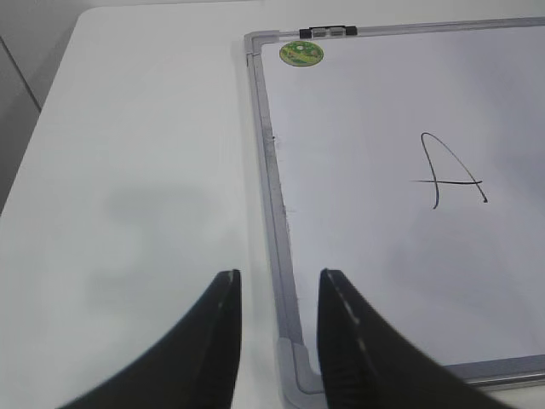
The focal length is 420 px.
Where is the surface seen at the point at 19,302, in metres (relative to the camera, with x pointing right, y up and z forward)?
(-0.191, -0.085, 0.319)

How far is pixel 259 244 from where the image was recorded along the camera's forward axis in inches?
13.83

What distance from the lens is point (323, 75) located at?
49.3 centimetres

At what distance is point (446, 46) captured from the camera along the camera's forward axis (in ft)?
1.740

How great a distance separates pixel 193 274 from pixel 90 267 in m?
0.083

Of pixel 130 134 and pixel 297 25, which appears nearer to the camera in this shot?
pixel 130 134

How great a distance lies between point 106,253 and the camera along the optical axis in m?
0.346

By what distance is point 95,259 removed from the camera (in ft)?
1.123

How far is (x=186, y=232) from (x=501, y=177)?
11.58 inches

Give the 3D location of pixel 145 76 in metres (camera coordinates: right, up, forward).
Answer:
(-0.150, 0.135, 0.496)

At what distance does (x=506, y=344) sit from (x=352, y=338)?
0.275 m

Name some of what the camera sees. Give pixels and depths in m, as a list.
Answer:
- board [358,221]: 0.363 m

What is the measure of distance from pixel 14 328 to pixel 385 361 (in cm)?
32.0

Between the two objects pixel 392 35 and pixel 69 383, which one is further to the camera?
pixel 392 35

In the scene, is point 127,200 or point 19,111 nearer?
point 127,200

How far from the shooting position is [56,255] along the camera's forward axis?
345 millimetres

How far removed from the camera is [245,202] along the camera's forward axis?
379 mm

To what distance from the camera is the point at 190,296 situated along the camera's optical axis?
0.323 meters
